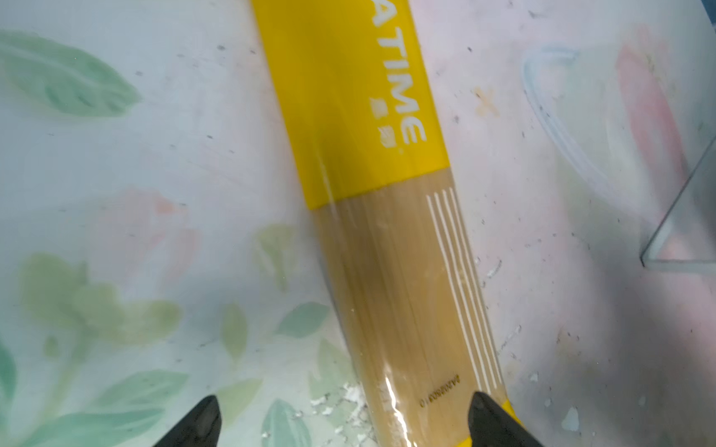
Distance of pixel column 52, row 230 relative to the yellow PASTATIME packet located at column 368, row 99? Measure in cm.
approx. 13.7 centimeters
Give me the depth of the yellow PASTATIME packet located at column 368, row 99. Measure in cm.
approx. 13.3 centimeters
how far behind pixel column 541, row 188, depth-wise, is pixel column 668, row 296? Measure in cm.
approx. 6.6 centimeters
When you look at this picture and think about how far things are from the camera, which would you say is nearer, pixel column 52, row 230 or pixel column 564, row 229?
pixel column 52, row 230
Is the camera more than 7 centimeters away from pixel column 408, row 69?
yes
